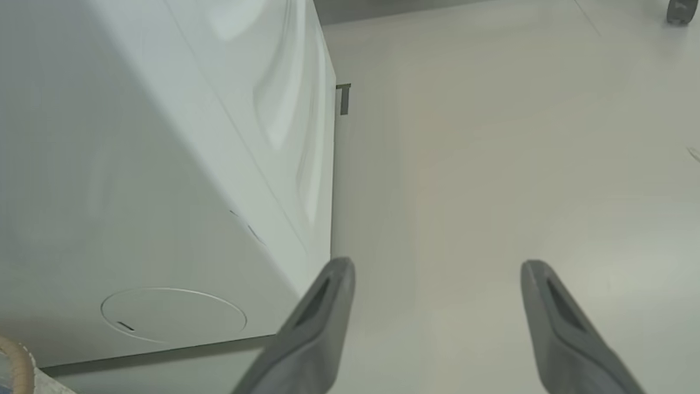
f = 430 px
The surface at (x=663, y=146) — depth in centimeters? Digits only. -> 51.2
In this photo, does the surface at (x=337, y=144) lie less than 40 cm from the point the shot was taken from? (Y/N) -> N
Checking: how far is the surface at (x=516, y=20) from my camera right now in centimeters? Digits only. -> 79.6
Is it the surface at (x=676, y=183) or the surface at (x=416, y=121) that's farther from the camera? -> surface at (x=416, y=121)
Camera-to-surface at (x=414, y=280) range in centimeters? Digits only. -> 46.9
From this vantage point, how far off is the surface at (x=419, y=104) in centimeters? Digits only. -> 68.6
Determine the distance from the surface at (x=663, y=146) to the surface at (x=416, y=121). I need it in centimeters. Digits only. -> 34.5
